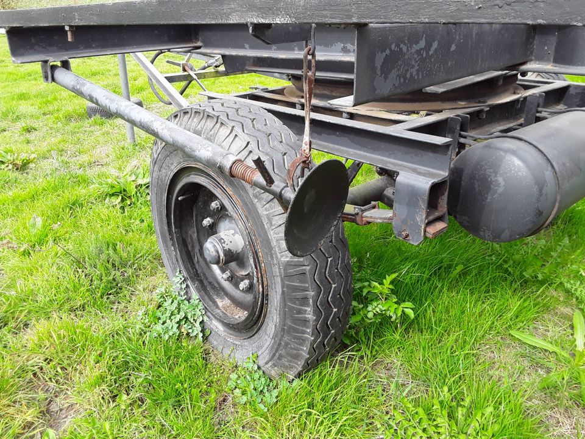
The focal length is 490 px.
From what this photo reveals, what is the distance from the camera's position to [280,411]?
192 cm

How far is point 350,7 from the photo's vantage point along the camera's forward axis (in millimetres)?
1263

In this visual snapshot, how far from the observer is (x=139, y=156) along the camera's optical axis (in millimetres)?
4664

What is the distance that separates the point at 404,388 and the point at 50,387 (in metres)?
1.55

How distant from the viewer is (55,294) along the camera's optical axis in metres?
2.67

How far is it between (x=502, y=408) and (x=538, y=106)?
131cm

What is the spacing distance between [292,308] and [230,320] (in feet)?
1.81

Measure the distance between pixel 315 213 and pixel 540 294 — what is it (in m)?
1.72

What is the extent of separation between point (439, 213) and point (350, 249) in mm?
1117

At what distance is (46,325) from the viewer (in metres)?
2.38

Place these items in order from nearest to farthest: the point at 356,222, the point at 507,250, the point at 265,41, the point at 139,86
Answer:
the point at 265,41 < the point at 356,222 < the point at 507,250 < the point at 139,86

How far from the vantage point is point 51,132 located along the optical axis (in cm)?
572

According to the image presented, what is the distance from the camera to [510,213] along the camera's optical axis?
171 centimetres

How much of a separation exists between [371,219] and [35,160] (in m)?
4.04

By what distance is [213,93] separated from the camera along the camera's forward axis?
2678 mm

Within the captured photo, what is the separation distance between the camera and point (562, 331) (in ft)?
7.68

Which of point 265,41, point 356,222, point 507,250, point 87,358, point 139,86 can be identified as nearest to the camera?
point 265,41

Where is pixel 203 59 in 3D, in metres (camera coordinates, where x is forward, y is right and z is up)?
(4.33, -0.78, 1.41)

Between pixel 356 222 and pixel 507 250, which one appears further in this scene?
pixel 507 250

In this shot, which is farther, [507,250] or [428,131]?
[507,250]

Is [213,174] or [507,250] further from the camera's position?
[507,250]

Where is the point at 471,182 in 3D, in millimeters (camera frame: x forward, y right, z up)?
(1784, 653, 136)

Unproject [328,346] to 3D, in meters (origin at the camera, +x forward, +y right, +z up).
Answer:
(1.91, 0.14, -0.50)
